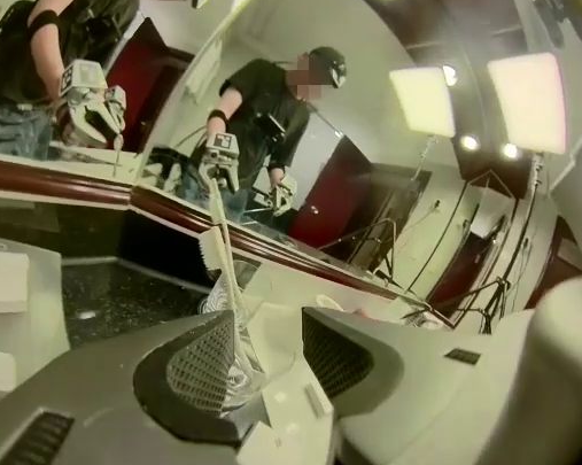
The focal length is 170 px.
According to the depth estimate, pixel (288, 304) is 38 centimetres from the camera.
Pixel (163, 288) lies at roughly 22 centimetres from the camera.
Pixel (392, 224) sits 92 centimetres from the camera.
